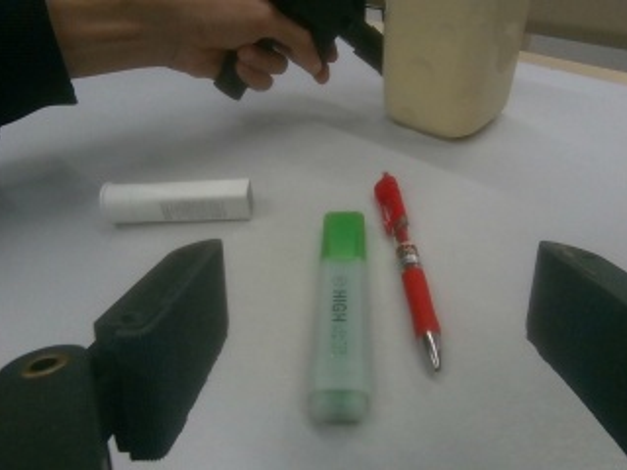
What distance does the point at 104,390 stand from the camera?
63 millimetres

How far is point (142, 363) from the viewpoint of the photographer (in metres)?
0.064

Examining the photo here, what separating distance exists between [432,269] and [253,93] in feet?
0.926

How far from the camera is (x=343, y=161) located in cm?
31.5

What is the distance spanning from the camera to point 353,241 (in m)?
0.226

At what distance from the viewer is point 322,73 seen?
329 mm

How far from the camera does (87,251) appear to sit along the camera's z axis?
25.9 cm

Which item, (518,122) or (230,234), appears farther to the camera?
(518,122)

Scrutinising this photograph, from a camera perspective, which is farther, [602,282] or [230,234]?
[230,234]

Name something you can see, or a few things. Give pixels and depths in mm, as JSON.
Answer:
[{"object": "green highlighter", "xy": [341, 314], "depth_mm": 189}]

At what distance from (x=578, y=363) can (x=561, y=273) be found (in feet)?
0.060

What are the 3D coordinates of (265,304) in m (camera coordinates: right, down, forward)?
(-0.024, 0.035, 0.217)

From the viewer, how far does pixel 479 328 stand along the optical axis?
194 millimetres

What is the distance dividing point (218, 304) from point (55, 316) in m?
0.175

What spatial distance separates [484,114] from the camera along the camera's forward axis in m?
0.311

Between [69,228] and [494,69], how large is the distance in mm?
302

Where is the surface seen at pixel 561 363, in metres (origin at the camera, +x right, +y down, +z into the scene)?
(0.053, 0.027, 0.087)

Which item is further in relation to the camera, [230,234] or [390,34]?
[390,34]
